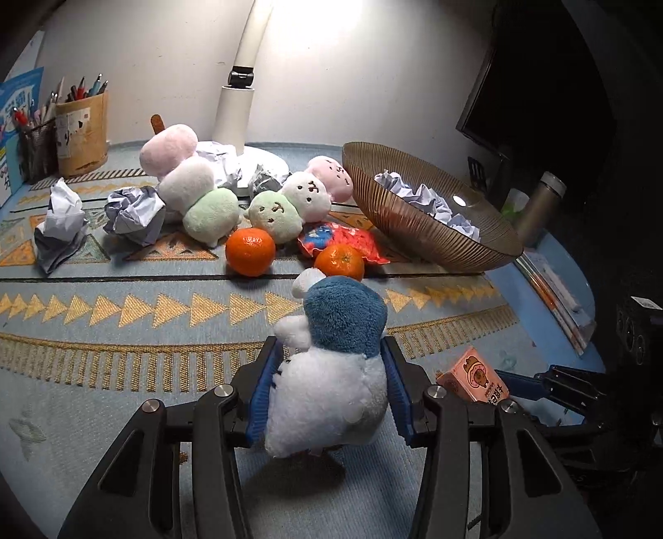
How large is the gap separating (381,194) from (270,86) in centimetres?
28.4

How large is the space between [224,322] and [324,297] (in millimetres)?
92

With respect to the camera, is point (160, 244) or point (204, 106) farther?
point (204, 106)

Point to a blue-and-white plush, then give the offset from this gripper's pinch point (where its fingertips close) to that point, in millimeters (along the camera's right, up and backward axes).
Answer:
(337, 360), offset (3, 4, 41)

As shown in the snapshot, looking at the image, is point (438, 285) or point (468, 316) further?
point (438, 285)

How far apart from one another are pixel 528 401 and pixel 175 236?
37.1 centimetres

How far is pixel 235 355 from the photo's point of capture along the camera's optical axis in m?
0.142

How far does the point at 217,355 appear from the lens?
0.138 metres

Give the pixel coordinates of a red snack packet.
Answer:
[347, 241]

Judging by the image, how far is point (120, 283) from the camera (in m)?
0.145

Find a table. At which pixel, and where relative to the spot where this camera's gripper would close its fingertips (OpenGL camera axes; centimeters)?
(131,294), offset (-14.2, 2.2, -1.3)

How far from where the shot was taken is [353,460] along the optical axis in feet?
0.377

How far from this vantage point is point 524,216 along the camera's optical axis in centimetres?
45.4

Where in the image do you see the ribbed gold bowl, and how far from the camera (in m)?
(414,232), 0.219 m

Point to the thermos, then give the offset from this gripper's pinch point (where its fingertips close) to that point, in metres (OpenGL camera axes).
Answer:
[539,202], offset (0.479, 0.202, -0.279)

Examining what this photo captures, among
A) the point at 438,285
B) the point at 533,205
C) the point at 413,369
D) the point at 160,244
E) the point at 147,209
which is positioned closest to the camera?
the point at 413,369

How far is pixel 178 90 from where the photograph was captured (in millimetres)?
264

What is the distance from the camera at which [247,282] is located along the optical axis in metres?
0.186

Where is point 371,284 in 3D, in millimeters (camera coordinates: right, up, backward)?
(38, -7, -227)

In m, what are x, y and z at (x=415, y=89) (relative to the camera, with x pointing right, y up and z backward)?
(0.167, 0.356, -0.367)

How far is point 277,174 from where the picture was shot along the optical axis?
303mm

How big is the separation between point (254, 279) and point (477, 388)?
0.613ft
